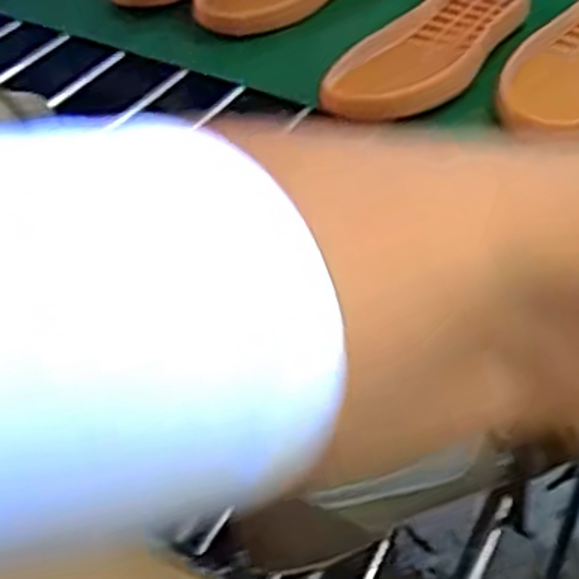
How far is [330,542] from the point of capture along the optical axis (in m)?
0.456

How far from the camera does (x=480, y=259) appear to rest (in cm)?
19.7

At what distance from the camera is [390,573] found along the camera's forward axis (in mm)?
1054

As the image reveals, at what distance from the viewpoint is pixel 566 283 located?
198 mm

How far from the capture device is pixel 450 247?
0.197 metres

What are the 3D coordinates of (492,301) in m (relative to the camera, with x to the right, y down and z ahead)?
(0.046, 0.002, 0.200)

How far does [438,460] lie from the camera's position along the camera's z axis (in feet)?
1.471

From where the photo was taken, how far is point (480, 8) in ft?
2.893

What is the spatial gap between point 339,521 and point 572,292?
10.92 inches

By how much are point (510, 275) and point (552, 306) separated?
1.2 centimetres

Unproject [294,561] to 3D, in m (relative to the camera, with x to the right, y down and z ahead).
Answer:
(0.002, 0.136, 0.461)

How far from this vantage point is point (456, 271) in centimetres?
19.7

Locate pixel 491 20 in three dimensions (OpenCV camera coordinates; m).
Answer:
(0.208, -0.277, 0.879)

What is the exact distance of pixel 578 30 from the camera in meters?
0.858
